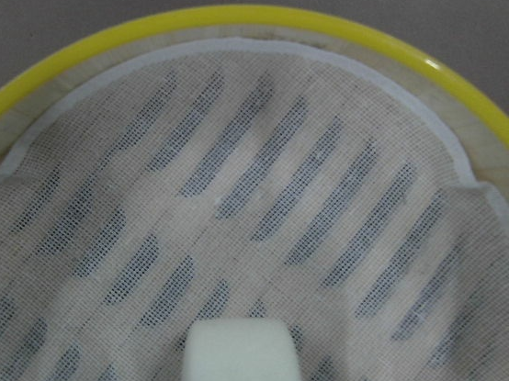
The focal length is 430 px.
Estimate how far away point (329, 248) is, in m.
0.167
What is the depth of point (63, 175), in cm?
16.3
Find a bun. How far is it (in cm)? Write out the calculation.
Location: (243, 355)
Endpoints: (184, 353), (296, 353)
Span in pixels = 296 − 184 = 112 px
Physical span ≈ 3.3 cm
Distance = focal length × physical span ÷ span in pixels = 430 × 3.3 ÷ 112 = 12.7 cm
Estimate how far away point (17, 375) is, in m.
0.155
